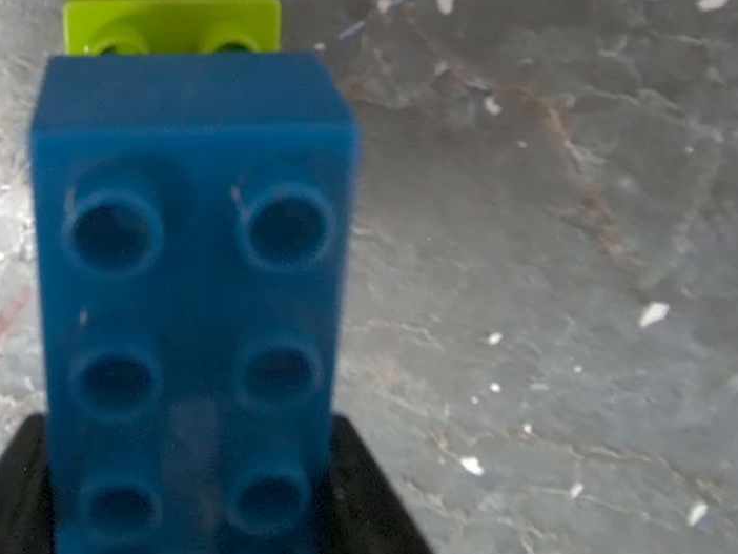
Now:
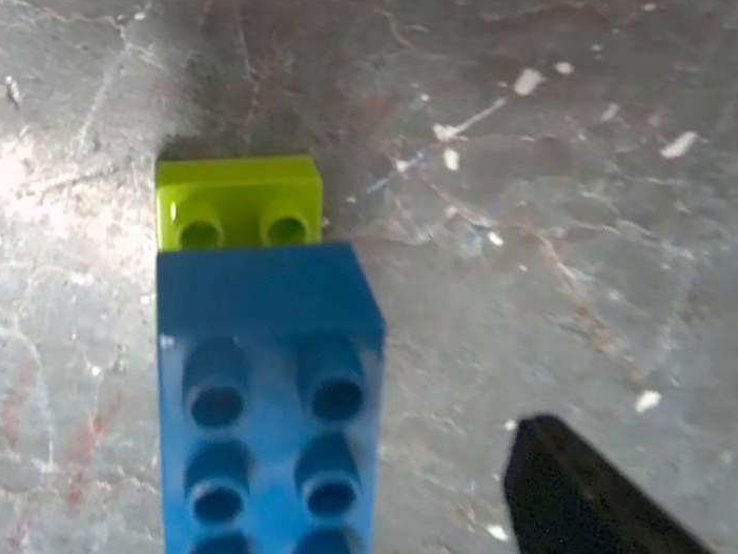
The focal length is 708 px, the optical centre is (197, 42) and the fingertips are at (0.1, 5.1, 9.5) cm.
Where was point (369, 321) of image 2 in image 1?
[334, 129]
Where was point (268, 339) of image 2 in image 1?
[194, 150]
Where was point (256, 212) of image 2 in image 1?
[194, 38]
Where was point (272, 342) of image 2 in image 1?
[200, 154]
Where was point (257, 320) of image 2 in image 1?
[179, 126]
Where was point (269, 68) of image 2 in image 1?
out of view
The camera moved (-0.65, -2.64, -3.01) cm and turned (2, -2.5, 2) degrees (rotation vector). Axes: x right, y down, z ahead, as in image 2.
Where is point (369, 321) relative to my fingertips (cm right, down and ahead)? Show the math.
In image 1: (334, 129)
Lens distortion: small, but non-square pixels can throw off triangulation
Depth ~ 9.8 cm
Right of the camera ~ 2.4 cm
Down from the camera ~ 3.6 cm
From the fingertips = (right, down, depth) - fingertips = (2.4, 3.6, 9.8) - (0.1, 5.1, 9.5) = (2.3, -1.5, 0.3) cm
Between the fingers? maybe
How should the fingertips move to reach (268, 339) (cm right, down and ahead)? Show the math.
In image 1: (194, 150)
Lens distortion: small, but non-square pixels can throw off triangulation
Depth ~ 9.6 cm
Right of the camera ~ 1.0 cm
Down from the camera ~ 3.7 cm
From the fingertips = (right, down, depth) - fingertips = (1.0, 3.7, 9.6) - (0.1, 5.1, 9.5) = (0.9, -1.4, 0.1) cm
Between the fingers? maybe
